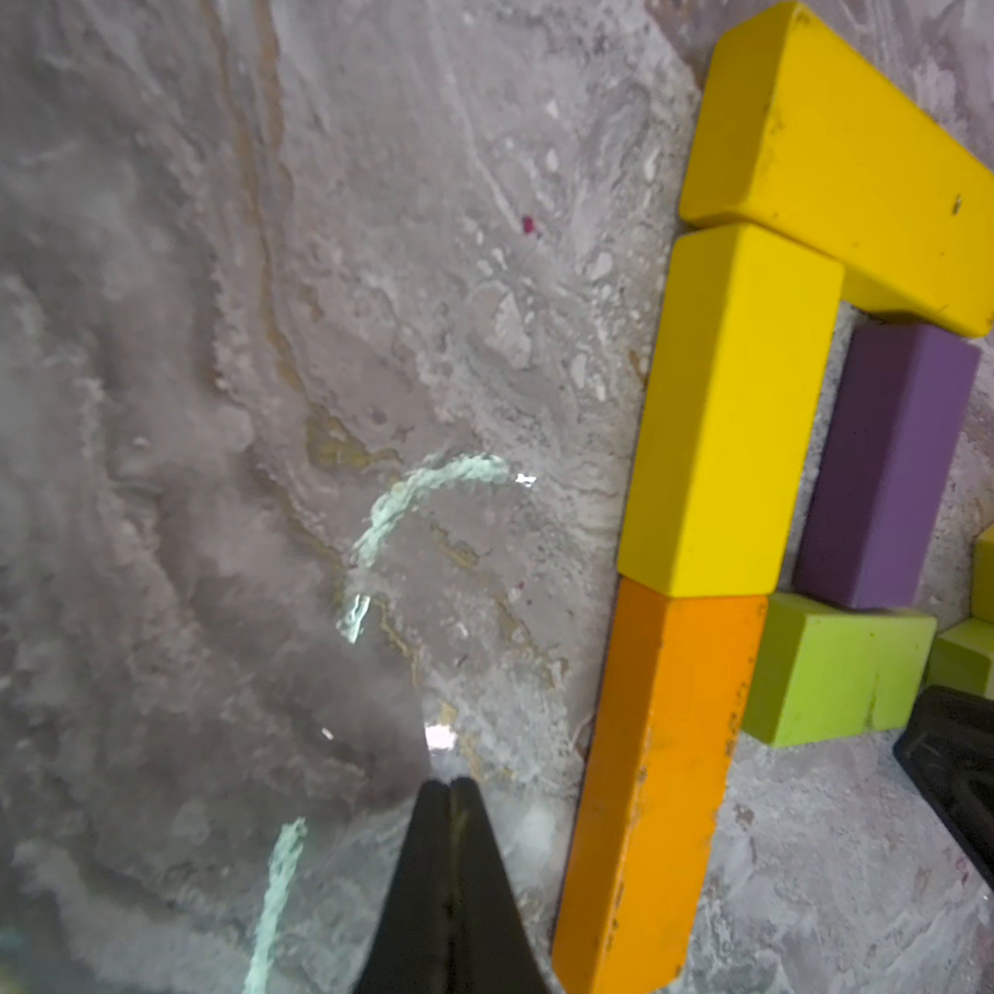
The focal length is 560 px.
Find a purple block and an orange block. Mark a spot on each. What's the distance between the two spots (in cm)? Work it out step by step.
Purple block: at (905, 388), depth ~ 12.1 cm
Orange block: at (684, 644), depth ~ 10.4 cm
Offset across the image ~ 7.3 cm
Depth offset = 12.1 - 10.4 = 1.7 cm
Total distance = sqrt(offset across the image**2 + depth offset**2) = sqrt(7.3**2 + 1.7**2) = 7.5 cm
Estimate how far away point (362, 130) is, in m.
0.08
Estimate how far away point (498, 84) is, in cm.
8.3
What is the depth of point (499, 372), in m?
0.09
